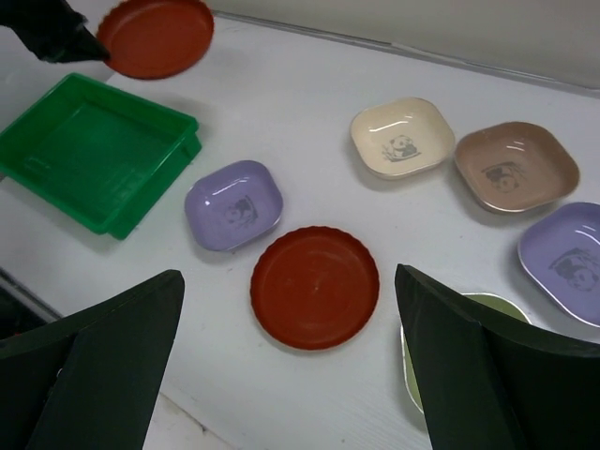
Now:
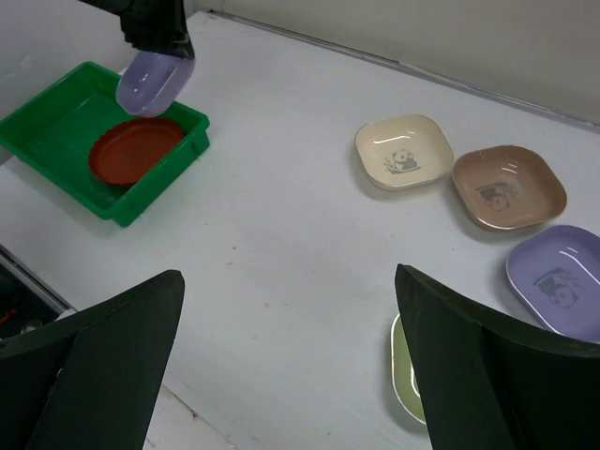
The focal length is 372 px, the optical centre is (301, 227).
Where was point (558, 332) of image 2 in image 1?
[577, 319]
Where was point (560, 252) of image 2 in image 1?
[576, 232]
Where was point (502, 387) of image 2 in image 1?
on the gripper
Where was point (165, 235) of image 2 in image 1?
[162, 245]
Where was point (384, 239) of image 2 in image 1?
[388, 232]
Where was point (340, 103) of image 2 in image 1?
[333, 92]
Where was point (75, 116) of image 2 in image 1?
[65, 130]
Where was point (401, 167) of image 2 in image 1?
[401, 154]
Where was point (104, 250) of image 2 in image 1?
[102, 265]
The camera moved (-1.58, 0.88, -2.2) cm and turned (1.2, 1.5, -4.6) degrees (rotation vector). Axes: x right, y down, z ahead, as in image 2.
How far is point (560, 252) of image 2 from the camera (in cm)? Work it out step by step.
In image 1: (576, 232)
Lens distortion: small
Corrected for the turn = (576, 232) rotated by (-1.2, -1.5, 4.6) degrees = (560, 261)
Disparity in y = 261 − 252 = 9 px, too small to triangulate
Depth by eye ≈ 50.6 cm
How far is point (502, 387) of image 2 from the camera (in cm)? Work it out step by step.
In image 1: it moves with the camera, so can't triangulate
Depth by eye ≈ 7.1 cm
